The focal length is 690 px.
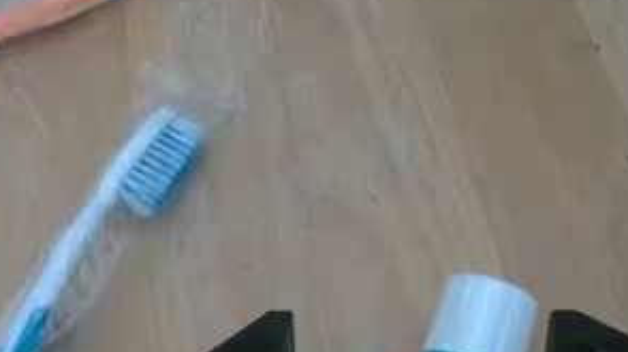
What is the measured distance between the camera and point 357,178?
0.190 m

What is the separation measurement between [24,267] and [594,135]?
16.0 cm

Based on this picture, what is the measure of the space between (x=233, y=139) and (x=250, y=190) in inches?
0.71

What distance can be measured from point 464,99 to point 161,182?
0.089 metres

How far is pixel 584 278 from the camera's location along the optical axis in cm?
16.7

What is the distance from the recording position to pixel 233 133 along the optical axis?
7.99 inches

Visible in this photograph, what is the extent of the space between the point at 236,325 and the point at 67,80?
0.100 meters

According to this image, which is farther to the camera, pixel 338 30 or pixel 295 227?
pixel 338 30

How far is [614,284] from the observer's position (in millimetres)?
166

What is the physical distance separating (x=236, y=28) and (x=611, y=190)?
0.123 metres

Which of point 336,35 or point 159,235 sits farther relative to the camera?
point 336,35

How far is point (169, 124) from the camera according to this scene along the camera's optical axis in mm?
196

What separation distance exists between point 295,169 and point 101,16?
0.297 feet

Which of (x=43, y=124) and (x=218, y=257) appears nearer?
(x=218, y=257)

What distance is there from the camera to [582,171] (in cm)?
18.2

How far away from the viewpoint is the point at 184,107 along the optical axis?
21.0 centimetres

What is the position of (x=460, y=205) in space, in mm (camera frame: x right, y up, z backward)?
(39, -8, -182)

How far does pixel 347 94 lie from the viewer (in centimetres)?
20.5

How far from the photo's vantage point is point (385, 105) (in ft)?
0.659

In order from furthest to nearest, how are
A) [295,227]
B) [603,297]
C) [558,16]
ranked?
[558,16] > [295,227] > [603,297]

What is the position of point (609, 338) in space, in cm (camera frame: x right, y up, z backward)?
(4.0, -2.2, -8.9)

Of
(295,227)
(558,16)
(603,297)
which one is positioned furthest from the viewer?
(558,16)

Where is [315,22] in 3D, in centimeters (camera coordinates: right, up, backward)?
(0.1, 4.8, -22.0)
